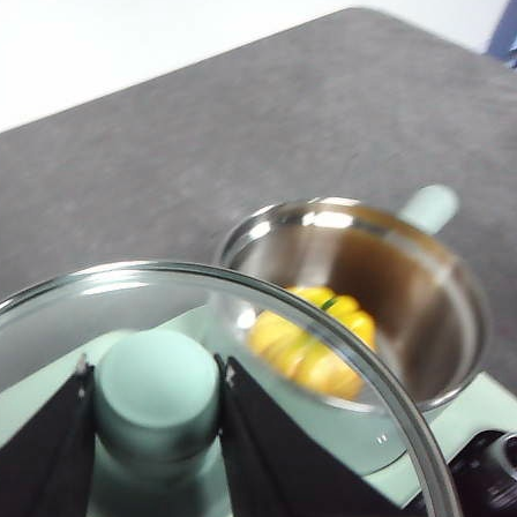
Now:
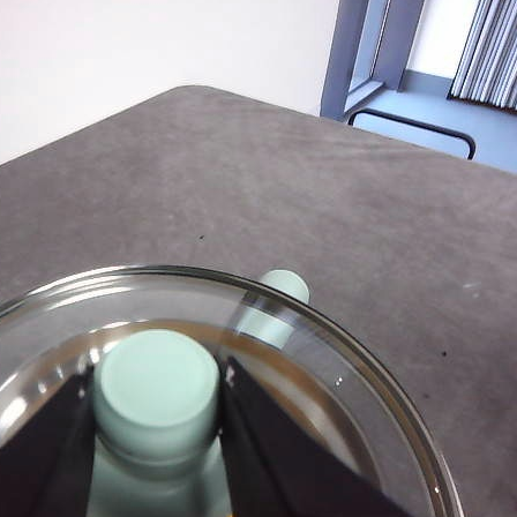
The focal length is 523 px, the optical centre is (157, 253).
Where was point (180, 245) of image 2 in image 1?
[335, 159]
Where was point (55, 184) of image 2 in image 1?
[230, 90]
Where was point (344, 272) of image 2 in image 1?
[481, 206]
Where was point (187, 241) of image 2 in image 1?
[342, 157]
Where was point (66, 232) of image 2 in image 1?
[238, 134]
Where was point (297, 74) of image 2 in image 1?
[472, 5]
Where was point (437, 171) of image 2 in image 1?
out of view
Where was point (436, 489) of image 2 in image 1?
moved
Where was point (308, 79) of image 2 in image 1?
[483, 12]
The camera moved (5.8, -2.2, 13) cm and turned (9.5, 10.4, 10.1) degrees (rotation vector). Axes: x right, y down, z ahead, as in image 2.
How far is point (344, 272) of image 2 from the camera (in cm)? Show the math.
Match in image 1: (481, 206)
Lens distortion: small
Without the rotation = (481, 206) rotated by (-9.5, -10.4, -10.1) degrees = (355, 250)
Disparity in y = 250 − 272 = -22 px
Pixels from centre = 250 − 253 = -3 px
Depth = (focal length × move down − pixels from centre × move ahead) ÷ disparity = (523 × (-2.2) − (-3) × 13) ÷ (-22) = (-1150.6 − (-39)) ÷ (-22) = -1111.6 ÷ (-22) = 50.5 cm
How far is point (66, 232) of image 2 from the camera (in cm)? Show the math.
Match in image 1: (238, 134)
Lens distortion: small
Without the rotation = (238, 134) rotated by (-9.5, -10.4, -10.1) degrees = (128, 219)
Disparity in x = 128 − 66 = 62 px
Pixels from centre = 128 − 157 = -29 px
Depth = (focal length × move right − pixels from centre × move ahead) ÷ disparity = (523 × 5.8 − (-29) × 13) ÷ 62 = (3033.4 − (-377)) ÷ 62 = 3410.4 ÷ 62 = 55.0 cm
